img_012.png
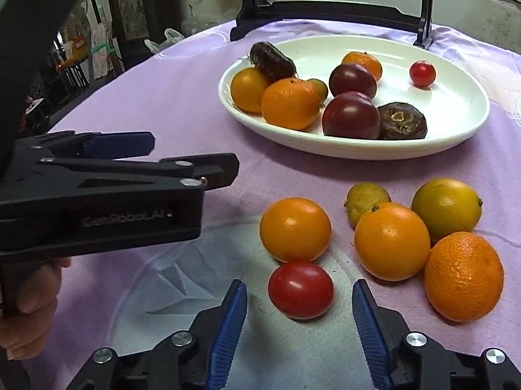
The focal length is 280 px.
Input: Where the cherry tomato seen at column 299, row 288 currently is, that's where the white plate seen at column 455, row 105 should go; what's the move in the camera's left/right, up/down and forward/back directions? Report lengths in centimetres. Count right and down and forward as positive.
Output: -15.2, 14.0, -10.7
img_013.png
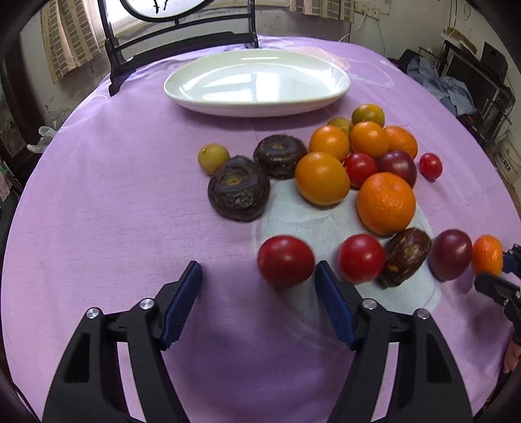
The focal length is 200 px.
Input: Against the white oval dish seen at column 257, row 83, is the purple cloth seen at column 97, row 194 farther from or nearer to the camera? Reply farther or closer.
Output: closer
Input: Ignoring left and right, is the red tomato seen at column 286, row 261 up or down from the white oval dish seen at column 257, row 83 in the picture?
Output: down
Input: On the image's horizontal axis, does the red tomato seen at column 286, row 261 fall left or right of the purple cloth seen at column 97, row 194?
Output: right
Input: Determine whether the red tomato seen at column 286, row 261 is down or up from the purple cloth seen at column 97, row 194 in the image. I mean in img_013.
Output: down
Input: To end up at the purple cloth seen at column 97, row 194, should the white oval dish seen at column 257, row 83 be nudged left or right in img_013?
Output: left
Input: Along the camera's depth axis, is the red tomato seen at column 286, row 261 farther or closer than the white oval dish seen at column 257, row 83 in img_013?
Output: closer
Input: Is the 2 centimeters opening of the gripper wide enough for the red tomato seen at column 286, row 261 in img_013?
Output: No.
